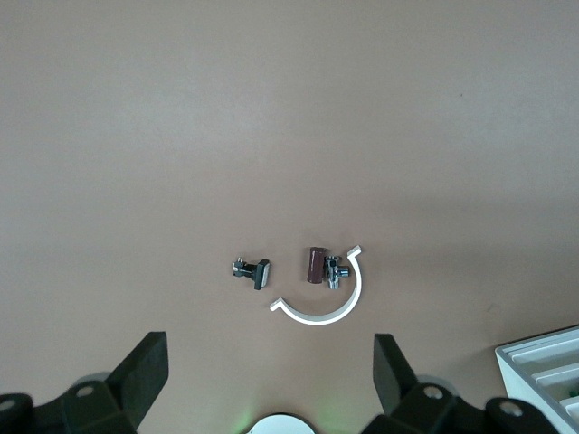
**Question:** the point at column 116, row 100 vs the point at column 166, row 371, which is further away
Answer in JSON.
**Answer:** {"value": "point at column 116, row 100"}

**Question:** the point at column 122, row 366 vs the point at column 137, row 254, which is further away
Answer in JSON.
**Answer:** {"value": "point at column 137, row 254"}

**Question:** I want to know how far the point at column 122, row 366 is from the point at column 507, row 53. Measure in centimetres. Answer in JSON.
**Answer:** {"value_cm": 67.6}

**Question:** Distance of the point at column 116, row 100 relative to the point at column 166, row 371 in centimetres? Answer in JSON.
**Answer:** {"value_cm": 58.8}

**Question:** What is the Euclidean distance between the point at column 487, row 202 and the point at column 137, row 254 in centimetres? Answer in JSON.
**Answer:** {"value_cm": 64.3}

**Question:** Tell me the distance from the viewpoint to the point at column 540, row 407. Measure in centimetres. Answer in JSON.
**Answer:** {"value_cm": 53.7}

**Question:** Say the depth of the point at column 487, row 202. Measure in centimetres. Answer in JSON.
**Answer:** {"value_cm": 60.6}

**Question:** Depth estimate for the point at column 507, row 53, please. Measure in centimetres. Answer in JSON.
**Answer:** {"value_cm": 55.8}

